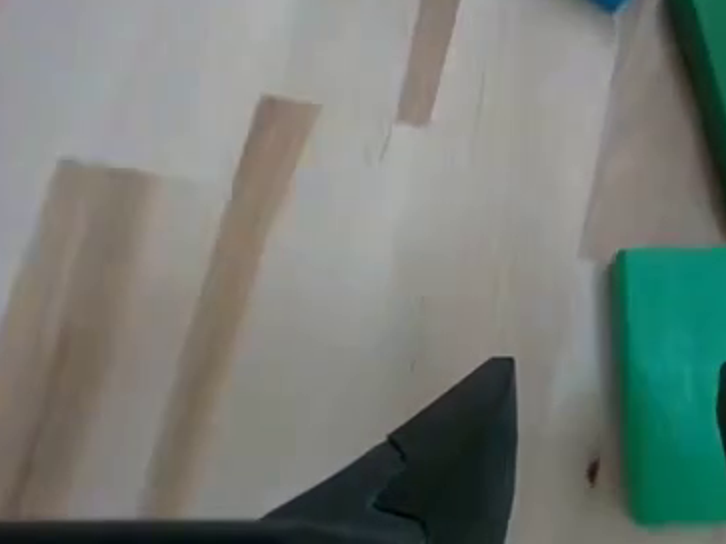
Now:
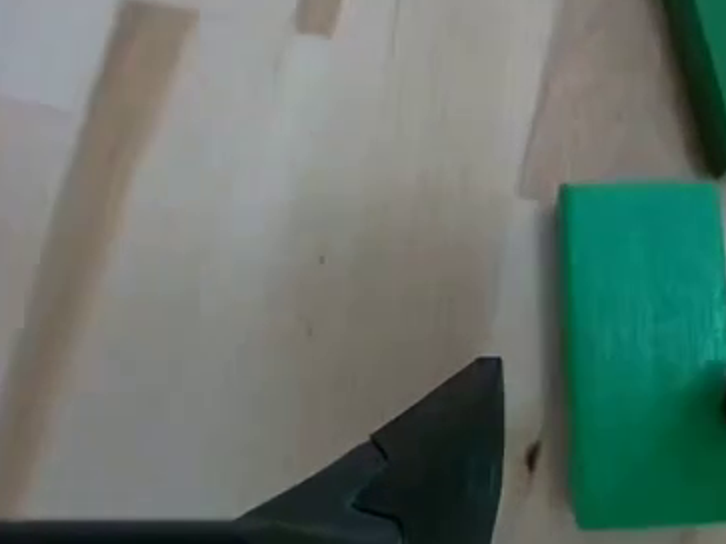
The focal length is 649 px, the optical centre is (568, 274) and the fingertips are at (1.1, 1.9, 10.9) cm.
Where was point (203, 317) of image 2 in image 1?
[327, 354]
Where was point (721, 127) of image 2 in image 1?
out of view
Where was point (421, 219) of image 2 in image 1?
[501, 275]
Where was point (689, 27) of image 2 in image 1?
[717, 120]
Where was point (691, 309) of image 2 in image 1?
[723, 345]
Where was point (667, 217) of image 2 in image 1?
[701, 274]
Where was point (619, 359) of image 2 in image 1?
[666, 387]
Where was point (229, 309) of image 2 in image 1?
[348, 347]
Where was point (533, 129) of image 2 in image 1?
[591, 203]
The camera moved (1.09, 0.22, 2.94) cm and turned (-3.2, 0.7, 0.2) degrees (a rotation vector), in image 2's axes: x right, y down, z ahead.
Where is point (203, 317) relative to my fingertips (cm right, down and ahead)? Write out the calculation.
Same point in image 1: (327, 354)
Lens distortion: small
Corrected for the turn = (327, 354) rotated by (3.2, -0.7, -0.2) degrees = (319, 319)
Disparity in x = 319 − 203 = 116 px
Pixels from centre = 319 − 568 = -249 px
Depth = (focal length × move right − pixels from centre × move ahead) / disparity = (649 × 1.09 − (-249) × 2.94) / 116 = (707.41 − (-732.06)) / 116 = 1439.47 / 116 = 12.4 cm
Right of the camera = (x − centre x) × depth / focal length = (203 − 568) × 12.4 / 649 = -7.0 cm
Down from the camera = (y − centre y) × depth / focal length = (317 − 274) × 12.4 / 649 = 0.8 cm
From the fingertips = (right, down, depth) − fingertips = (-7.0, 0.8, 12.4) − (1.1, 1.9, 10.9) = (-8.1, -1.1, 1.5) cm
Would the fingertips close on that exact spot? no
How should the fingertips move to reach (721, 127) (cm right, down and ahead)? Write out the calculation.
Same point in image 1: out of view, so can't triangulate
Estimated depth ≈ 12.3 cm
Right of the camera = (x − centre x) × depth / focal length = (721 − 568) × 12.3 / 649 = 2.9 cm
Down from the camera = (y − centre y) × depth / focal length = (127 − 274) × 12.3 / 649 = -2.8 cm
From the fingertips = (right, down, depth) − fingertips = (2.9, -2.8, 12.3) − (1.1, 1.9, 10.9) = (1.8, -4.7, 1.4) cm
Would the fingertips close on that exact spot? no
